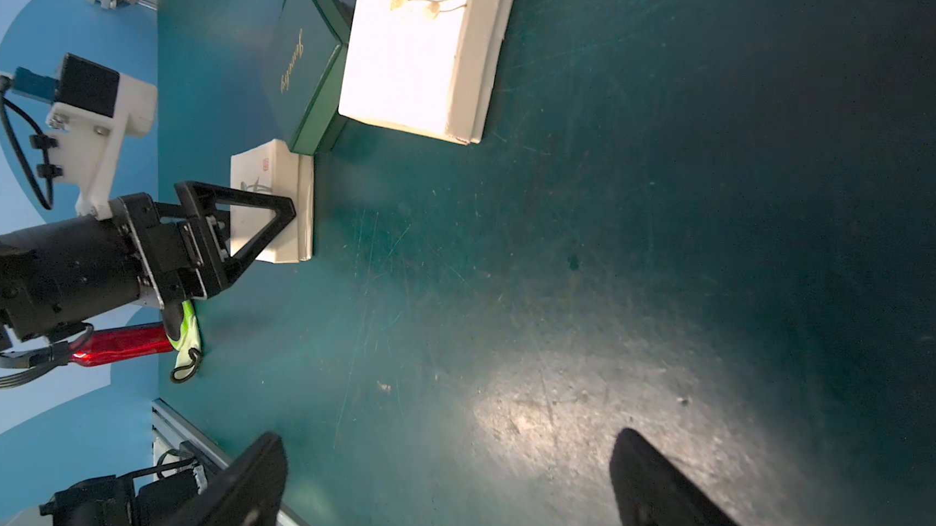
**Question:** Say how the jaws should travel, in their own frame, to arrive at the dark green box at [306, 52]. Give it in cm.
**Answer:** left 9.0, up 9.1, forward 21.3

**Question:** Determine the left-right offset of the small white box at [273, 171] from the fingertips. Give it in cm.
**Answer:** left 12.6

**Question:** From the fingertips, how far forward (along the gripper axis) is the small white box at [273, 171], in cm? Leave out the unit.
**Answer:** 21.0

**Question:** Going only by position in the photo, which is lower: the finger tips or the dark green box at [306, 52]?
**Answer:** the finger tips

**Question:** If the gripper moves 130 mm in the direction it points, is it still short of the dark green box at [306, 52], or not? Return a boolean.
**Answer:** true

